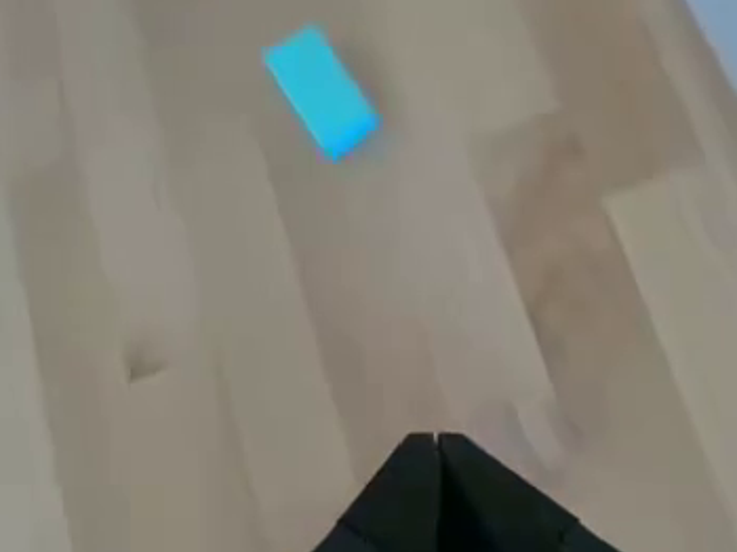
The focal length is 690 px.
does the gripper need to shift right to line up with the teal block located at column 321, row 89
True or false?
False.
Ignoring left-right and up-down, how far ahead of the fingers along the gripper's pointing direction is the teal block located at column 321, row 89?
24.7 cm.
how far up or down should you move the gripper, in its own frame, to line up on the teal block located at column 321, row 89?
6.1 cm up.
